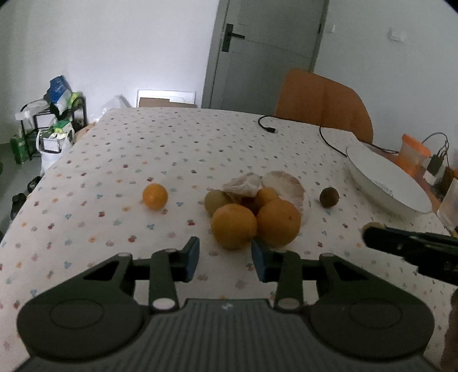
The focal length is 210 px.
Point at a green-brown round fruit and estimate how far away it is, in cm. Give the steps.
Position in the image: (217, 198)
Opposite edges: (205, 207), (225, 193)
Span in the image = √((225 - 205)² + (207 - 193)²) = 24 px
Physical span ≈ 2.3 cm
Distance from the camera = focal length × physical span / span in the image = 210 × 2.3 / 24 = 20.1 cm
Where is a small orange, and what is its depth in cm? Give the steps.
Position in the image: (155, 194)
Opposite edges: (145, 187), (164, 205)
Span in the image = √((164 - 145)² + (205 - 187)²) = 26 px
Physical span ≈ 2.5 cm
Distance from the camera = focal length × physical span / span in the image = 210 × 2.5 / 26 = 20.2 cm
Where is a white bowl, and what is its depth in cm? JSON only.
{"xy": [380, 178], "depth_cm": 34.9}
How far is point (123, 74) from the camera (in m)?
1.304
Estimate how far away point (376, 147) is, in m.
0.591
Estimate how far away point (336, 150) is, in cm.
42.6
